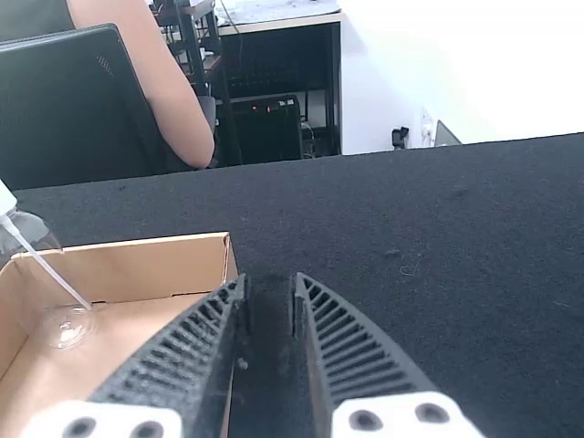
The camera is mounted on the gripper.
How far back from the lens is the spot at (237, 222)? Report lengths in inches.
13.7 inches.

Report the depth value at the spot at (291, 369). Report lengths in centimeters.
23.5 centimeters.

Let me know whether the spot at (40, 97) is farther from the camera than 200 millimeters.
Yes.

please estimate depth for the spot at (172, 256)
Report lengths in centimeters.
26.4 centimeters.

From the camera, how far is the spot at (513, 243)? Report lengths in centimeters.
28.1 centimeters.

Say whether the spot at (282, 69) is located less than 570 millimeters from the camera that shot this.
No.

